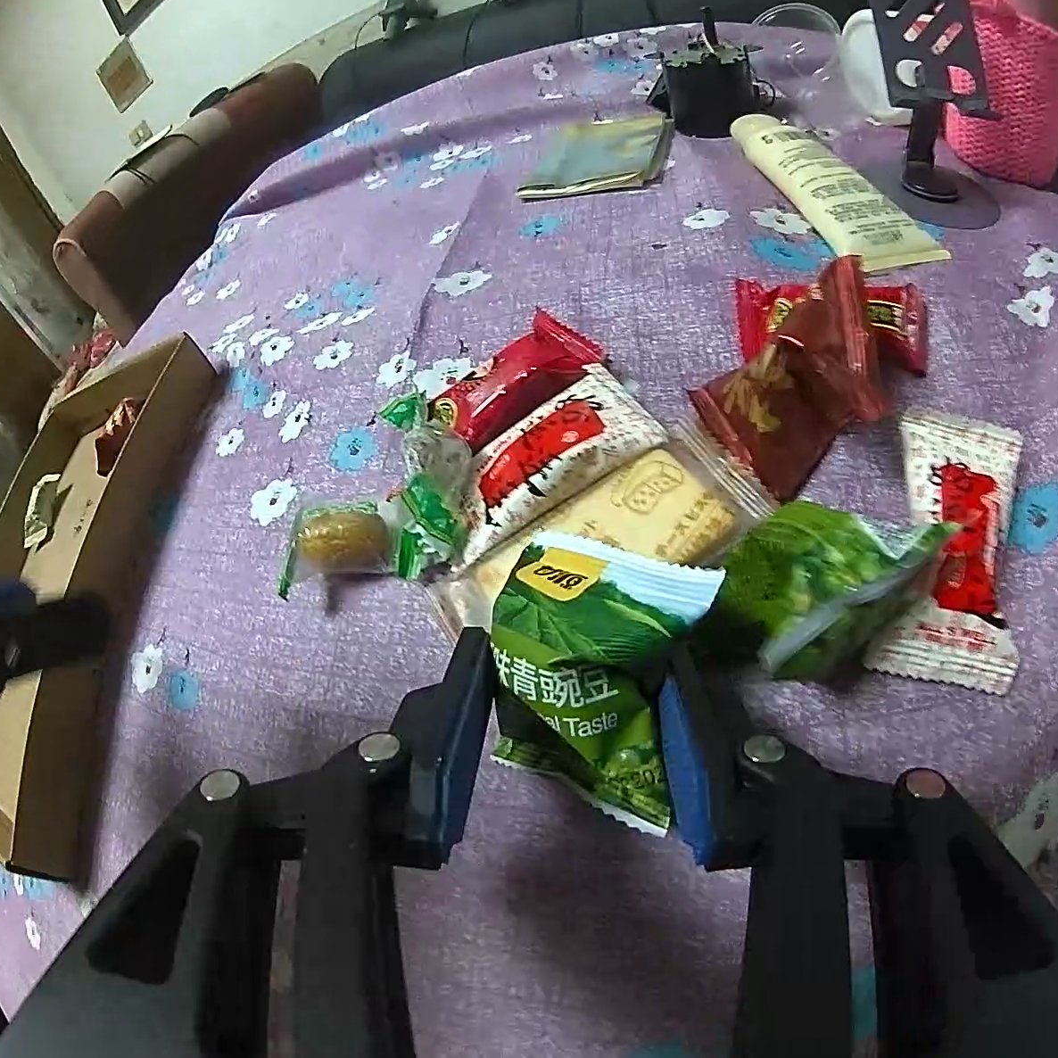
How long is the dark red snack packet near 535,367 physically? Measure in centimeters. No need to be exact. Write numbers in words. five centimetres
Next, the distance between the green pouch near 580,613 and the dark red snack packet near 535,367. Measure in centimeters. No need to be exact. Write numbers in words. ten centimetres
